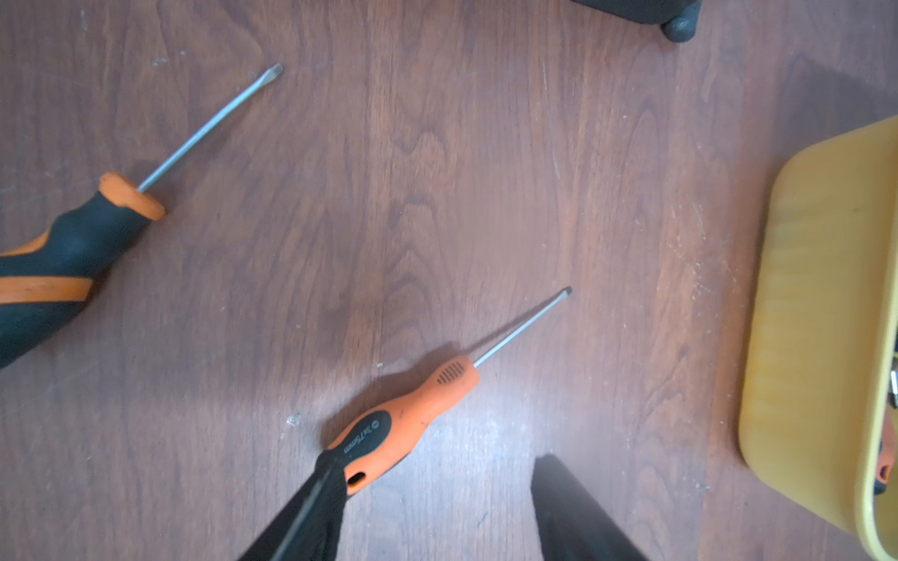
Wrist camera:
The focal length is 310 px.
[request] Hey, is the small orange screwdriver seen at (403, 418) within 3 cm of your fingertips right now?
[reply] No.
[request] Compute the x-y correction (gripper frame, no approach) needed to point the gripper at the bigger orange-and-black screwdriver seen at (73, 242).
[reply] The gripper should go 12.9 cm to the left and 5.2 cm up.
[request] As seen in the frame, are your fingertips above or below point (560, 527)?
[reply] The fingertips appear above point (560, 527) in the frame.
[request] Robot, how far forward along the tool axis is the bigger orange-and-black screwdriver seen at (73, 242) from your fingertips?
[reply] 4.3 cm in the pointing direction.
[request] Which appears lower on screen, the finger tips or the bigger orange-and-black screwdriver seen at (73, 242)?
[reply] In the picture, the finger tips appear lower than the bigger orange-and-black screwdriver seen at (73, 242).
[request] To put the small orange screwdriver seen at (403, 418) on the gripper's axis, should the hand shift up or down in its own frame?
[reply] In gripper coordinates, the vertical direction toward the small orange screwdriver seen at (403, 418) is down.
